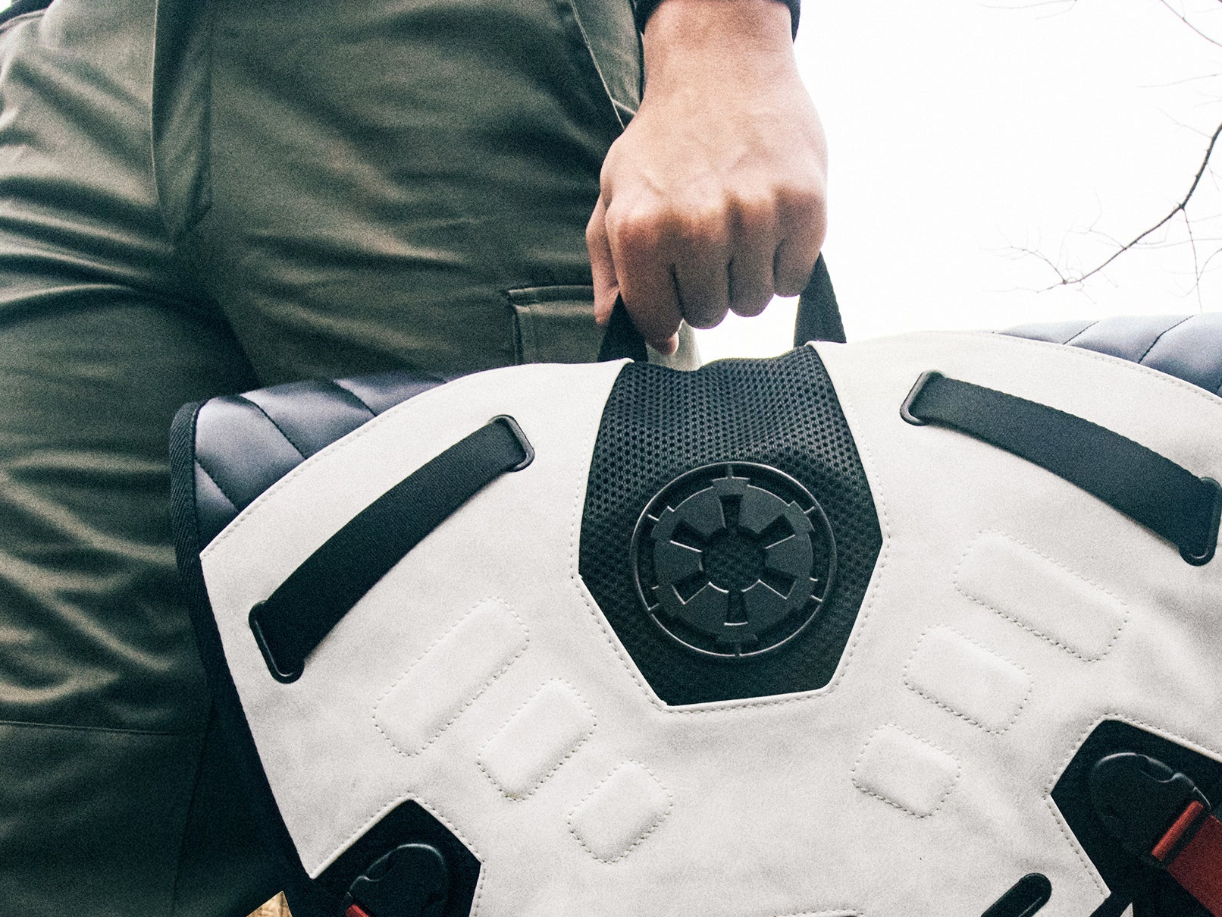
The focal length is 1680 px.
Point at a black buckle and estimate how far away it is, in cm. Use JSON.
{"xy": [401, 896], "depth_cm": 72.9}
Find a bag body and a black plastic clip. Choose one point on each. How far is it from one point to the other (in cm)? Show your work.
Bag body: pixel (756, 717), depth ≈ 73.2 cm
Black plastic clip: pixel (1142, 802), depth ≈ 72.4 cm
Offset in the image plane ≈ 16.9 cm
Depth offset = 73.2 − 72.4 = 0.8 cm
Straight-line distance = √(offset in the image plane² + depth offset²) = √(16.9² + 0.8²) = 16.9 cm
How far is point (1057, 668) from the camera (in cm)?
73.5
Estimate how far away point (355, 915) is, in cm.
73.5
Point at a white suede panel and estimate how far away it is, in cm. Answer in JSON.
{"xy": [763, 750], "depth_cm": 73.0}
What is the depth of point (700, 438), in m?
0.767
